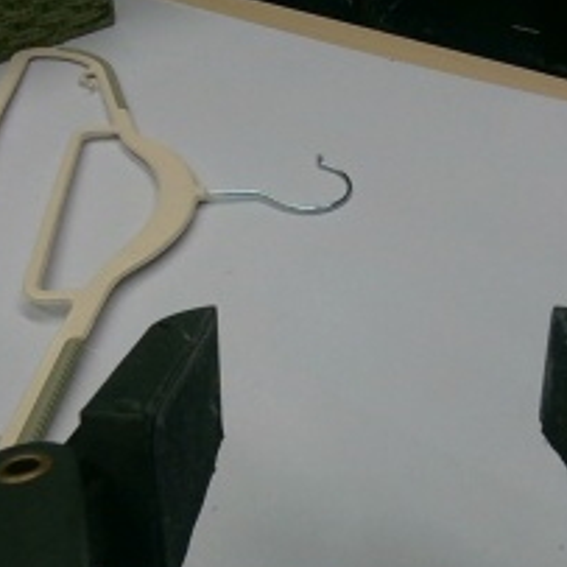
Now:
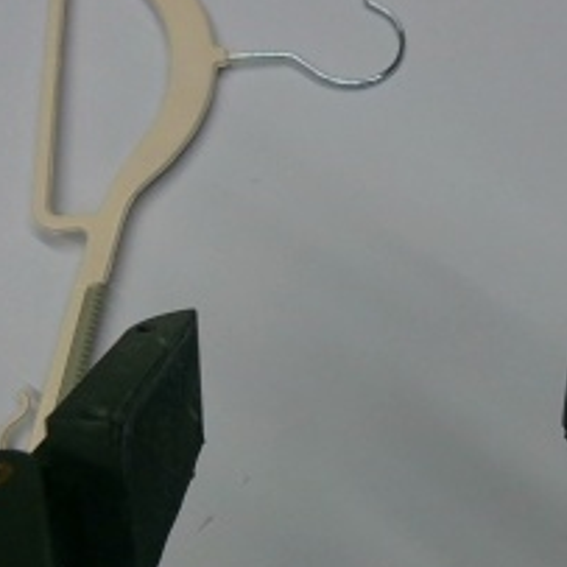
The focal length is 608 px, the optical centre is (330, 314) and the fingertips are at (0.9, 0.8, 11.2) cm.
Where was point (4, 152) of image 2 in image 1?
[4, 253]
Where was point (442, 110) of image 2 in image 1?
[386, 226]
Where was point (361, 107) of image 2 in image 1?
[318, 224]
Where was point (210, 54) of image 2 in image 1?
[192, 190]
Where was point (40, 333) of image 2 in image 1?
[11, 383]
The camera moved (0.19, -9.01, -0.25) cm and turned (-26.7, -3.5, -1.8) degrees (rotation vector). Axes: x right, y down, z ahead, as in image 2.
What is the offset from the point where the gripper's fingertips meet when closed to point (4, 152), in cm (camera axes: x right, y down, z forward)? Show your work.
Same point in image 1: (4, 253)
Lens distortion: small
Without the rotation = (4, 253) rotated by (26.7, 3.5, 1.8) degrees = (5, -76)
Shift in y = -76 − 152 = -228 px
Pixels from centre = -76 − 314 = -390 px
Depth = (focal length × move down − pixels from centre × move ahead) / shift = (608 × (-9.01) − (-390) × (-0.25)) / (-228) = (-5478.08 − 97.5) / (-228) = -5575.58 / (-228) = 24.5 cm
Right of the camera = (x − centre x) × depth / focal length = (4 − 330) × 24.5 / 608 = -13.1 cm
Down from the camera = (y − centre y) × depth / focal length = (152 − 314) × 24.5 / 608 = -6.5 cm
From the fingertips = (right, down, depth) − fingertips = (-13.1, -6.5, 24.5) − (0.9, 0.8, 11.2) = (-14.0, -7.3, 13.3) cm
Would the fingertips close on that exact spot? no
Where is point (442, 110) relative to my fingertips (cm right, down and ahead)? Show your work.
Same point in image 1: (386, 226)
Lens distortion: small
Without the rotation = (386, 226) rotated by (26.7, 3.5, 1.8) degrees = (449, -110)
Shift in y = -110 − 110 = -220 px
Pixels from centre = -110 − 314 = -424 px
Depth = (focal length × move down − pixels from centre × move ahead) / shift = (608 × (-9.01) − (-424) × (-0.25)) / (-220) = (-5478.08 − 106) / (-220) = -5584.08 / (-220) = 25.4 cm
Right of the camera = (x − centre x) × depth / focal length = (442 − 330) × 25.4 / 608 = 4.7 cm
Down from the camera = (y − centre y) × depth / focal length = (110 − 314) × 25.4 / 608 = -8.5 cm
From the fingertips = (right, down, depth) − fingertips = (4.7, -8.5, 25.4) − (0.9, 0.8, 11.2) = (3.8, -9.3, 14.2) cm
Would the fingertips close on that exact spot? no
